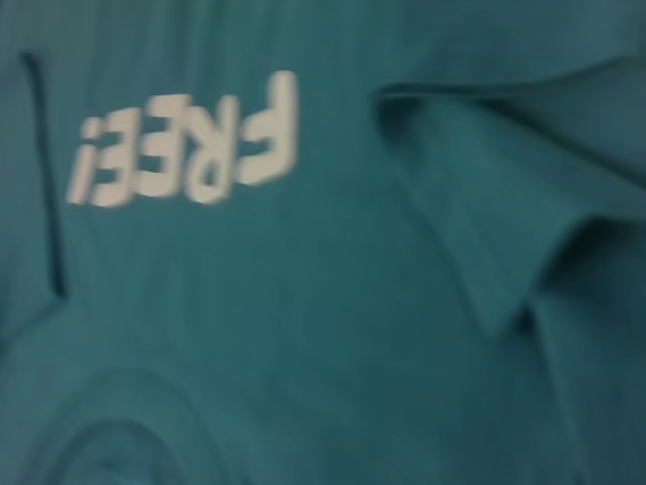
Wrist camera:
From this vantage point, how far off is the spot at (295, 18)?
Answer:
roughly 30.4 centimeters
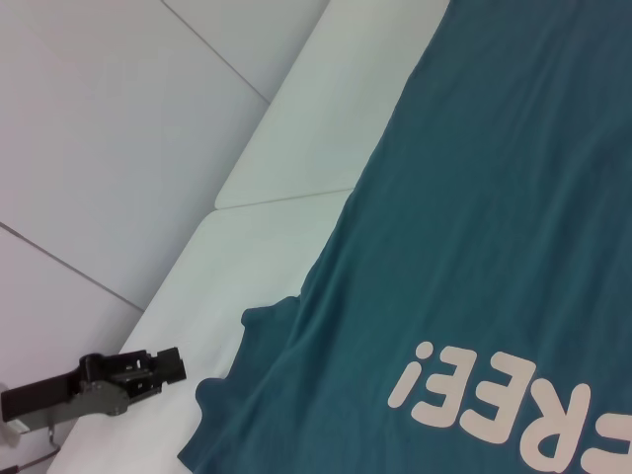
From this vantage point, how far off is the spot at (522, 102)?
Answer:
roughly 49.4 centimeters
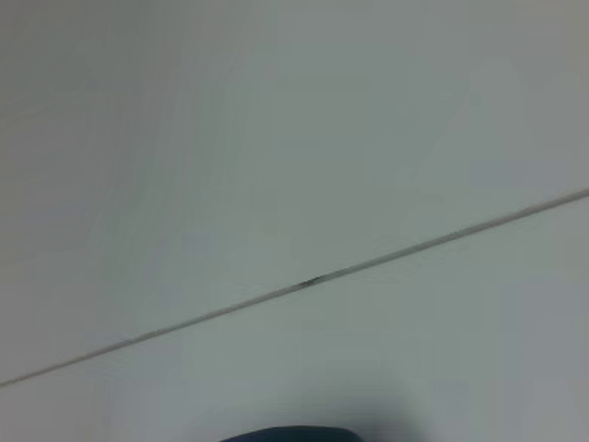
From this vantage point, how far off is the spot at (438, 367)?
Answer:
roughly 38.9 centimeters
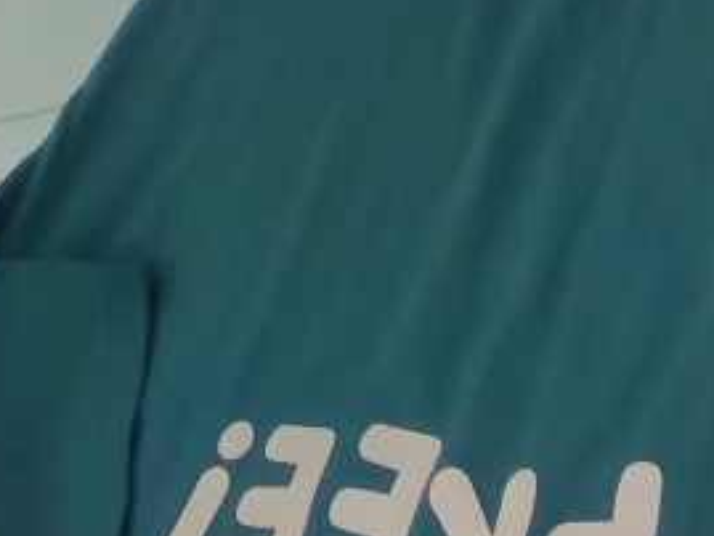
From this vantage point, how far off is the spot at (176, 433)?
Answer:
roughly 52.8 centimeters
